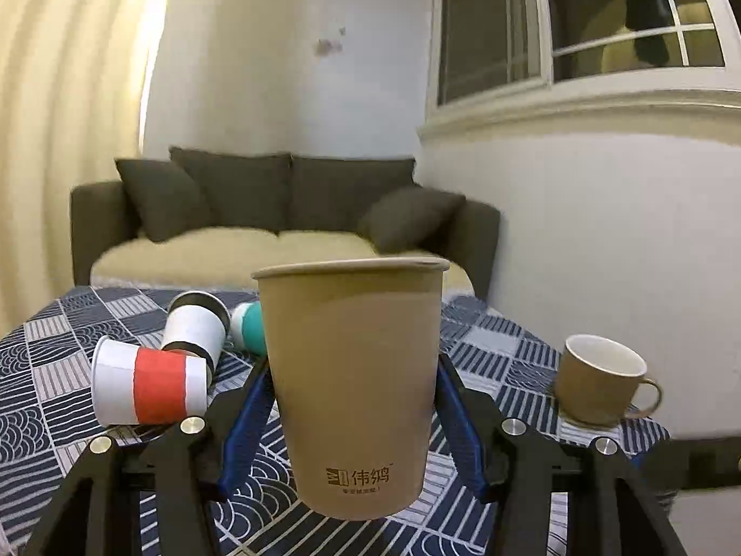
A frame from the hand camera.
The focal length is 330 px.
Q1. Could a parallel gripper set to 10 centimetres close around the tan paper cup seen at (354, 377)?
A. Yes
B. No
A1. A. Yes

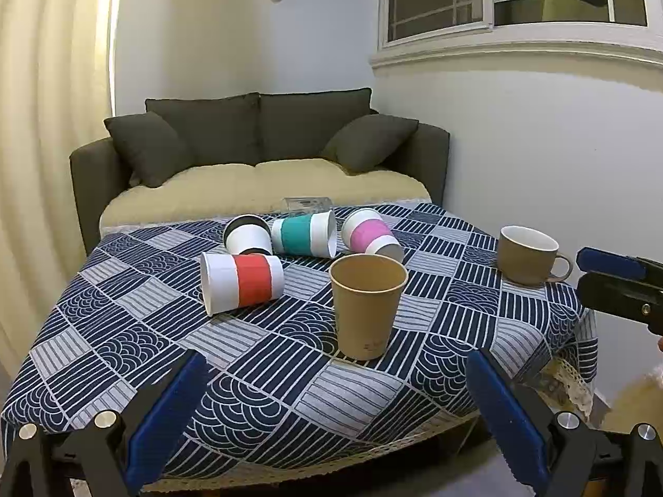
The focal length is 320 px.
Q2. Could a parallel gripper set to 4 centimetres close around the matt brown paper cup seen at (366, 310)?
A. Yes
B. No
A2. B. No

